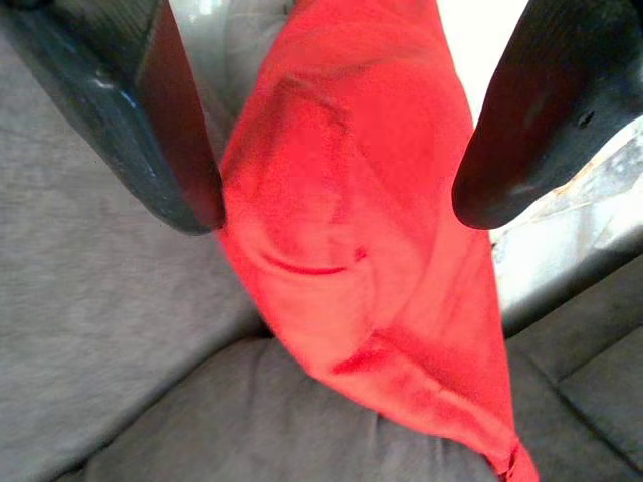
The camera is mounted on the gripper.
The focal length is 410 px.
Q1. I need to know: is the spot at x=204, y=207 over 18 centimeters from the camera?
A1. no

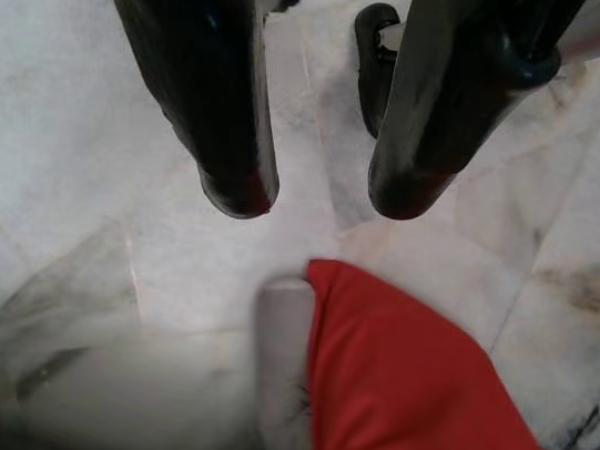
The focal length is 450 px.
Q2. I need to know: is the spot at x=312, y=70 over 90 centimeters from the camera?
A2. no

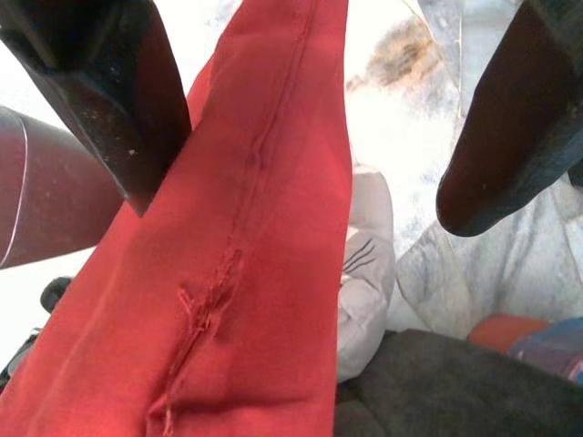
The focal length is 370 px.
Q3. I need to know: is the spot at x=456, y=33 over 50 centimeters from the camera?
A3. yes

